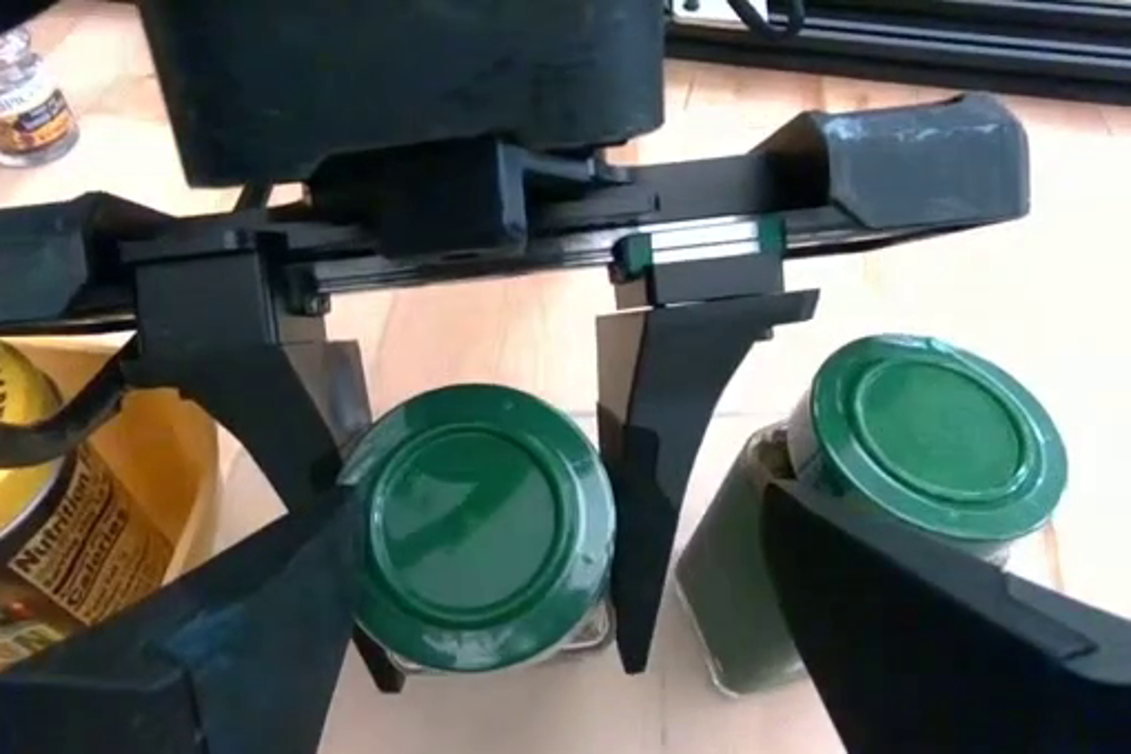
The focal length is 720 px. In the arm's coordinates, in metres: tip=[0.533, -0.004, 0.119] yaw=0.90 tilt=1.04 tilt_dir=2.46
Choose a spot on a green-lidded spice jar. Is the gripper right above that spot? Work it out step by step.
Green-lidded spice jar: pixel (480, 520)
Where the gripper would land: (551, 557)
Offset right in the picture: about -0.012 m
Offset up in the picture: about 0.006 m
Picture right, in the arm's axes = (cos(yaw), sin(yaw)) = (cos(0.90), sin(0.90)) = (0.622, 0.783)
Picture up, in the arm's axes = (-sin(yaw), cos(yaw)) = (-0.783, 0.622)
Move = offset right * picture right + offset up * picture up = -0.012 * (0.622, 0.783) + 0.006 * (-0.783, 0.622) = (-0.012, -0.006) m
Target = tip + move = (0.533, -0.004) + (-0.012, -0.006) = (0.521, -0.010) m
Distance to move = sqrt((-0.012)^2 + (-0.006)^2) = 0.013 m
Lined up (within 0.02 m)? 0.013 < 0.02, so yes
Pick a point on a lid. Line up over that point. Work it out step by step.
Lid: pixel (378, 555)
Where the gripper would land: (551, 557)
Offset right in the picture: about -0.029 m
Offset up in the picture: about -0.001 m
Picture right, in the arm's axes = (cos(yaw), sin(yaw)) = (cos(0.90), sin(0.90)) = (0.622, 0.783)
Picture up, in the arm's axes = (-sin(yaw), cos(yaw)) = (-0.783, 0.622)
Move = offset right * picture right + offset up * picture up = -0.029 * (0.622, 0.783) + (-0.001) * (-0.783, 0.622) = (-0.017, -0.023) m
Target = tip + move = (0.533, -0.004) + (-0.017, -0.023) = (0.516, -0.027) m
Distance to move = sqrt((-0.017)^2 + (-0.023)^2) = 0.029 m
Lined up already (within 0.02 m)? 0.029 >= 0.02, so no
